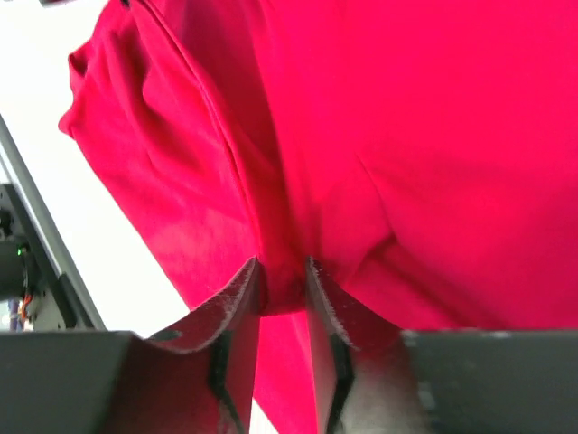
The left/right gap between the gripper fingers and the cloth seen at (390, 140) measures 43 mm right.
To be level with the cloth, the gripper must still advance 33 mm.
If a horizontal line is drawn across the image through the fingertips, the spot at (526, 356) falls below it.
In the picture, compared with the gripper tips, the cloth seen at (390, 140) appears higher.
